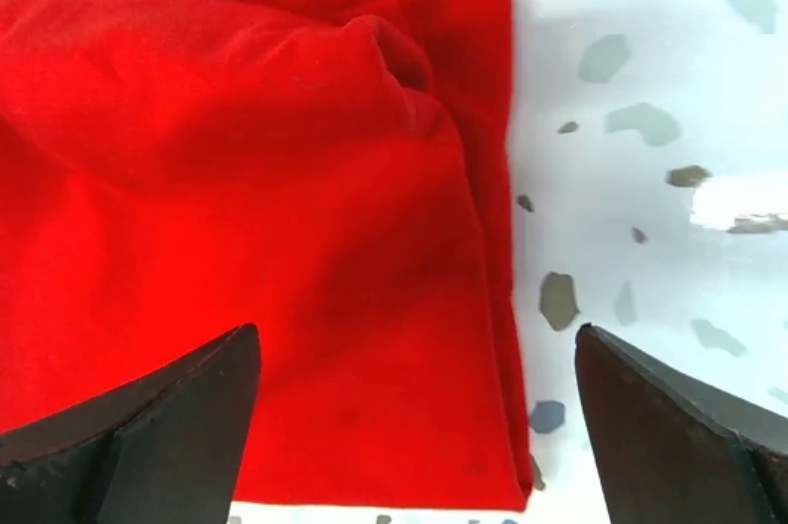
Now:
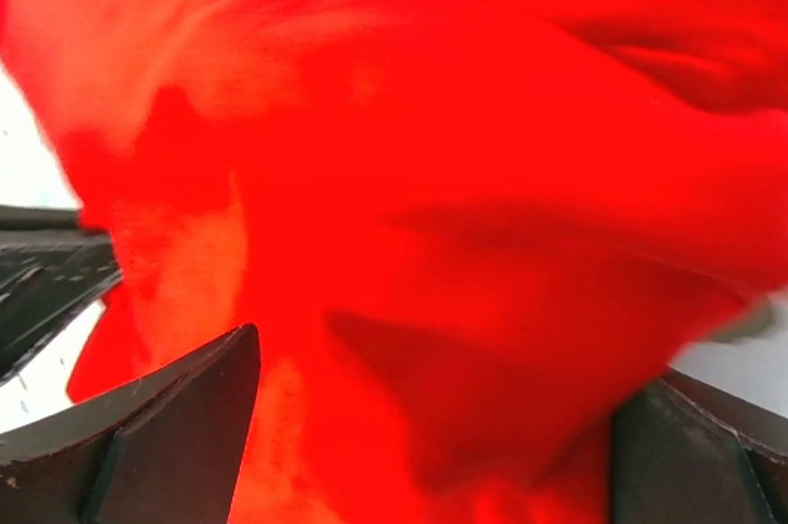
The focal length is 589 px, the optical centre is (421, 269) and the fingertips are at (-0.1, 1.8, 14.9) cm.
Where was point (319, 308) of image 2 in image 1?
[183, 259]
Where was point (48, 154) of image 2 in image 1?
out of view
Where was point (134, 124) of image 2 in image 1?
out of view
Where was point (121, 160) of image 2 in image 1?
out of view
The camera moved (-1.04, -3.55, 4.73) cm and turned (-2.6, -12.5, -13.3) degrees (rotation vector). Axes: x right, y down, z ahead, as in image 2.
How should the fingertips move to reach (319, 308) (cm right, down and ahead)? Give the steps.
Same point in image 1: (183, 259)
Lens distortion: small
Without the rotation = (183, 259) rotated by (2.6, 12.5, 13.3) degrees = (332, 197)
Parallax in y = 197 - 308 = -111 px
Pixels from centre = 197 - 269 = -72 px
Depth = (focal length * move down - pixels from centre * move ahead) / parallax = (589 * (-3.55) - (-72) * 4.73) / (-111) = (-2090.95 - (-340.56)) / (-111) = -1750.39 / (-111) = 15.8 cm
Right of the camera = (x - centre x) * depth / focal length = (319 - 421) * 15.8 / 589 = -2.7 cm
Down from the camera = (y - centre y) * depth / focal length = (308 - 269) * 15.8 / 589 = 1.0 cm
From the fingertips = (right, down, depth) - fingertips = (-2.7, 1.0, 15.8) - (-0.1, 1.8, 14.9) = (-2.6, -0.8, 0.9) cm
Between the fingers? maybe
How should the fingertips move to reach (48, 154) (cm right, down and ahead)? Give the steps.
Same point in image 1: out of view, so can't triangulate
Depth ≈ 26.5 cm
Right of the camera ≈ -17.1 cm
Down from the camera ≈ -5.3 cm
From the fingertips = (right, down, depth) - fingertips = (-17.1, -5.3, 26.5) - (-0.1, 1.8, 14.9) = (-17.0, -7.1, 11.6) cm
Between the fingers? no
